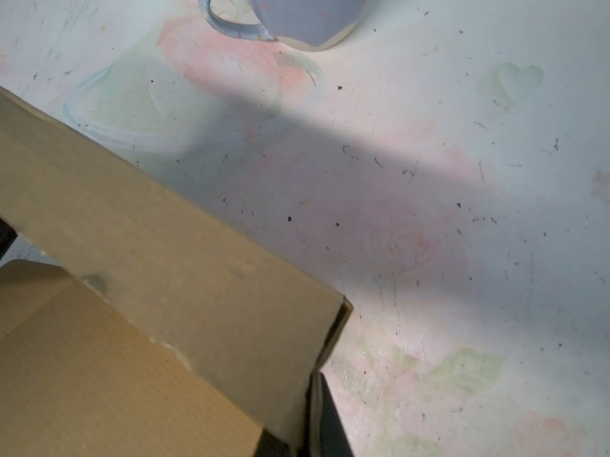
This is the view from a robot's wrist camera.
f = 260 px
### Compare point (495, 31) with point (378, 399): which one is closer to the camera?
point (378, 399)

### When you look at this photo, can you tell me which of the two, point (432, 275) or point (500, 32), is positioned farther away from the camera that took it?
point (500, 32)

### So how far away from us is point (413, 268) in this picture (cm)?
20.3 centimetres

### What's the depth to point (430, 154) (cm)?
21.9 centimetres

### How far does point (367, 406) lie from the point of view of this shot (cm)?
18.8 centimetres

